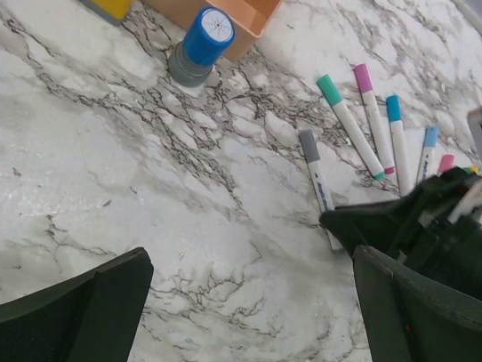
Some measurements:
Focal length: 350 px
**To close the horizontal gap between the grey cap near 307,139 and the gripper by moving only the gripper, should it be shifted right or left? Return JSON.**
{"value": "right"}

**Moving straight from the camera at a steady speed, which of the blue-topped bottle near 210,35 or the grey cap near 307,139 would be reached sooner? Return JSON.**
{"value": "the blue-topped bottle"}

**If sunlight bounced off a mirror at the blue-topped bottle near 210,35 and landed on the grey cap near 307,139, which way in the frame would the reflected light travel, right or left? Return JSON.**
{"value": "right"}

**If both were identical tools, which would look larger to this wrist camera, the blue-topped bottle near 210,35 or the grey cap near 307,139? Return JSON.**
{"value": "the blue-topped bottle"}

